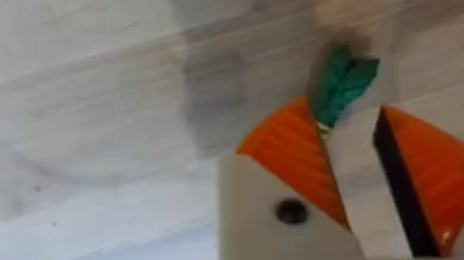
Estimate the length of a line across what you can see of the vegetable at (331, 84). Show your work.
Physical size ≈ 3.2 cm
Opposite edges: (316, 77), (358, 98)
Size in pixels = √((358 − 316)² + (98 − 77)²) = 47 px
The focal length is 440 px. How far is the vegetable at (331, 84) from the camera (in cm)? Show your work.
Depth = focal length × physical size / size in pixels = 440 × 3.2 / 47 = 30.0 cm
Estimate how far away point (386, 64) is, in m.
0.304
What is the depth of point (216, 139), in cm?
30.8
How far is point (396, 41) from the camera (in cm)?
29.9
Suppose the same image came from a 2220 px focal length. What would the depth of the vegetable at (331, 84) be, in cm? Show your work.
Depth = focal length × physical size / size in pixels = 2220 × 3.2 / 47 = 151.1 cm
